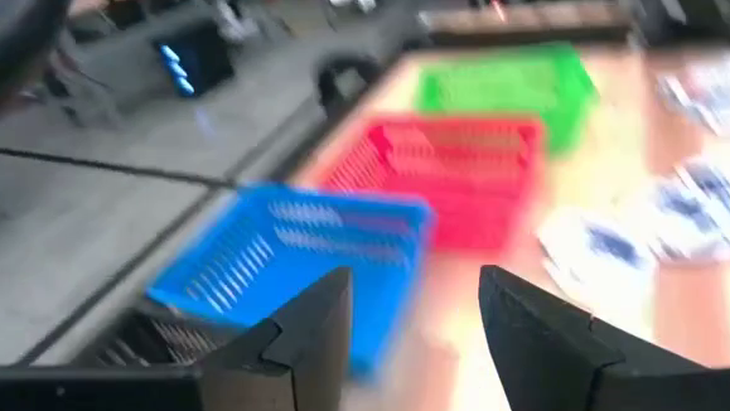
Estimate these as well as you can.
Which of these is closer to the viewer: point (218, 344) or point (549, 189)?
It's point (218, 344).
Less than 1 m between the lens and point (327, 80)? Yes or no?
yes
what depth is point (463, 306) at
Maybe 0.264 m.
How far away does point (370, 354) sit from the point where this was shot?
Somewhere near 0.226 m.
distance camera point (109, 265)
That's 1.816 m.
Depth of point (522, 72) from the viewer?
0.425 m.
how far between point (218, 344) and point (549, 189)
About 0.273 m.
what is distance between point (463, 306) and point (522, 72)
Best guess: 0.281 m.
